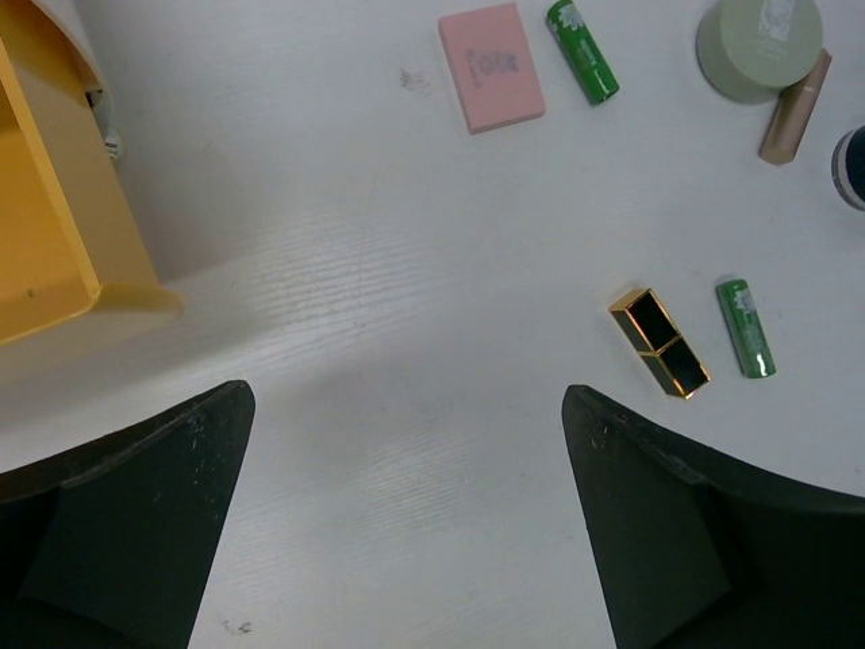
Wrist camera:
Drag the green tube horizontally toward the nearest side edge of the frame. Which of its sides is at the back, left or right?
Left.
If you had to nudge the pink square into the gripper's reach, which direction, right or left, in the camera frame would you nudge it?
Left.
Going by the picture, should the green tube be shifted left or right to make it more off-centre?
Right.
